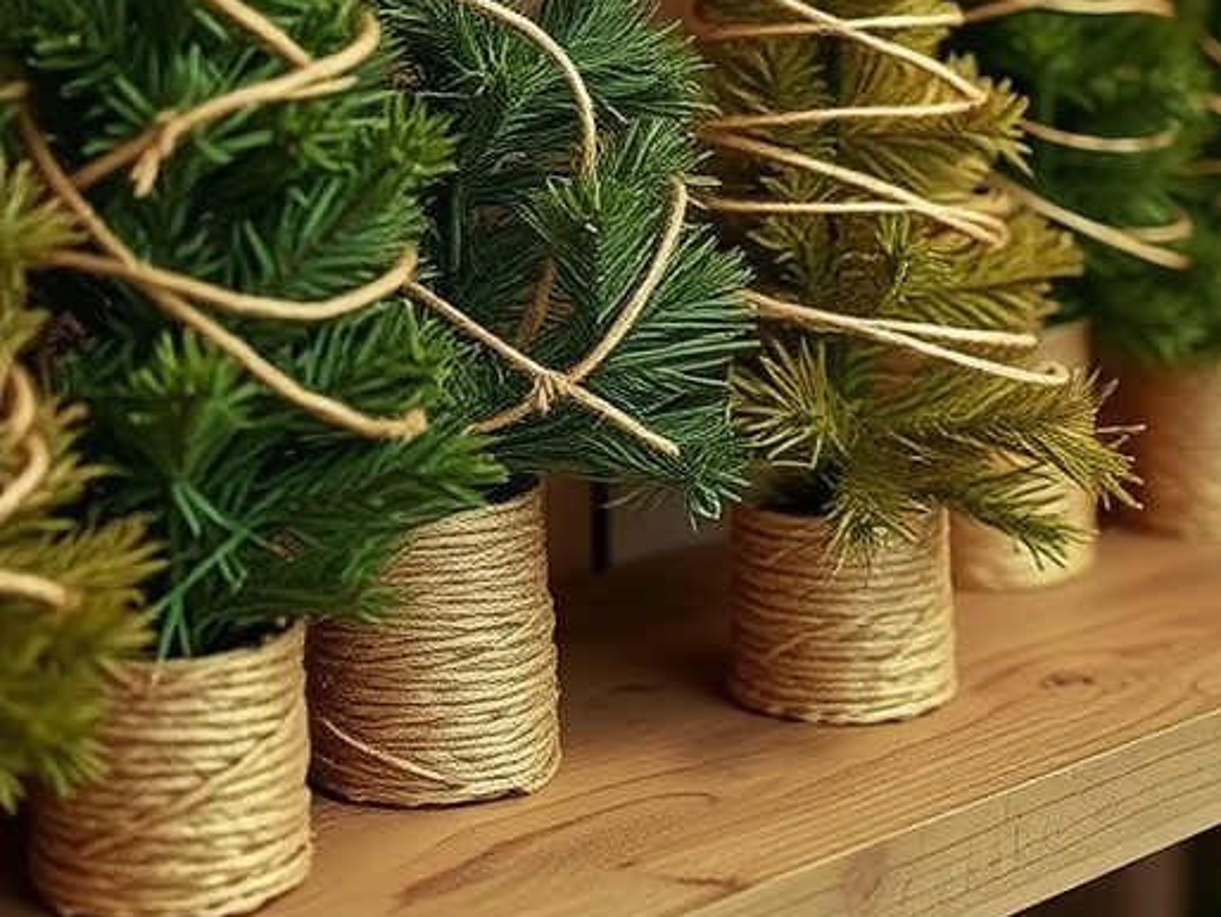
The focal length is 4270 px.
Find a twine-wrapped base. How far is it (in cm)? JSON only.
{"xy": [445, 671], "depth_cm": 86.1}
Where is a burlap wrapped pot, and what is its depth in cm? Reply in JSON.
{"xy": [186, 794], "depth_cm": 80.5}
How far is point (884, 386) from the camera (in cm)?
90.7
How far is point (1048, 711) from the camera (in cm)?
93.5
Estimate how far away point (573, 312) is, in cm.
85.9
